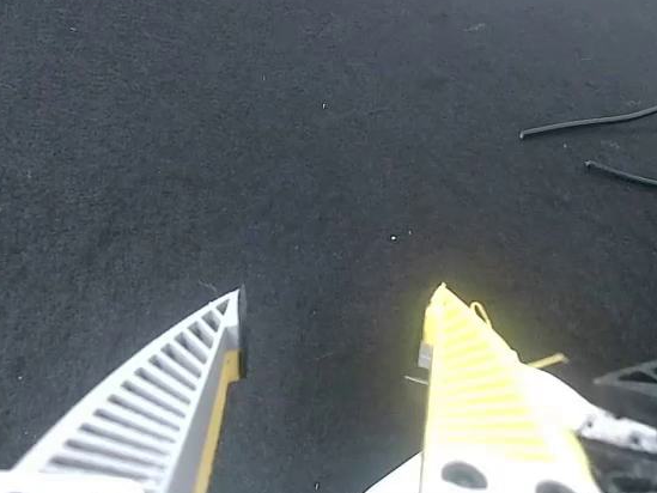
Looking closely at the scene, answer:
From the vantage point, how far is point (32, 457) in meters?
0.075

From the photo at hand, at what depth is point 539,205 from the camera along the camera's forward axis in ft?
0.902

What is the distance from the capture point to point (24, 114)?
0.857 ft

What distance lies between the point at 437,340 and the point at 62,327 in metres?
0.162

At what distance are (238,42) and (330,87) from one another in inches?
2.46

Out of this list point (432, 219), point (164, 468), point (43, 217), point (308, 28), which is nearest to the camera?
point (164, 468)

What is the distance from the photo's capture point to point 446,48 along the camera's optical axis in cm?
33.4

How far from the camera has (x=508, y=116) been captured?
1.008ft

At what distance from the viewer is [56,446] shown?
0.252 feet

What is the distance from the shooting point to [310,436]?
201 millimetres

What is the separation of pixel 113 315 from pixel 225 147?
100 mm

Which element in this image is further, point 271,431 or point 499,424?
point 271,431

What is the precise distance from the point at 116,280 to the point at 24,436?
65 millimetres

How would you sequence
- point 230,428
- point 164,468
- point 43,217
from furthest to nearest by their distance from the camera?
point 43,217 > point 230,428 > point 164,468

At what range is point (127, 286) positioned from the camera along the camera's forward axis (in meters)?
0.220

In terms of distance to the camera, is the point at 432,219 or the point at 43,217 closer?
the point at 43,217

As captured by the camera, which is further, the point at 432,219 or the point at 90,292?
the point at 432,219

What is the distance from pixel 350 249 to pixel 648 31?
275 millimetres

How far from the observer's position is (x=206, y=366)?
0.096 meters

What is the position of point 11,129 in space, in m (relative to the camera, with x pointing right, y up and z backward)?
(-0.154, 0.056, -0.255)

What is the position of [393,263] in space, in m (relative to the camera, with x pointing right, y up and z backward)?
(0.029, -0.008, -0.245)

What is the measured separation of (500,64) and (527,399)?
28.5 cm

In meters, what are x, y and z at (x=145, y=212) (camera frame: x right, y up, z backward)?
(-0.082, 0.015, -0.241)
